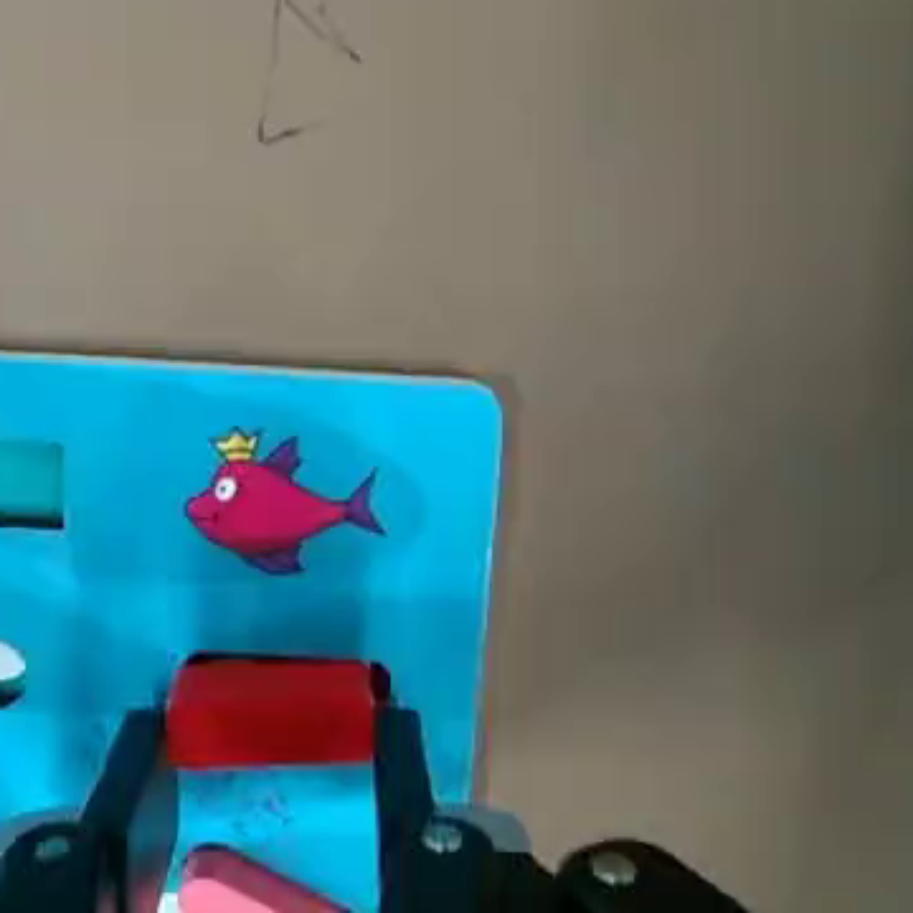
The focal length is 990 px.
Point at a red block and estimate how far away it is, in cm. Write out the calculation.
Position in the image: (270, 711)
Edge pixels: (166, 712), (381, 712)
Apparent size = 381 - 166 = 215 px
True size ≈ 3.3 cm
Depth = focal length × true size / apparent size = 990 × 3.3 / 215 = 15.2 cm
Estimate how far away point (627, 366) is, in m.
0.15
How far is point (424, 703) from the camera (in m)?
0.16
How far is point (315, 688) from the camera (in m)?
0.15
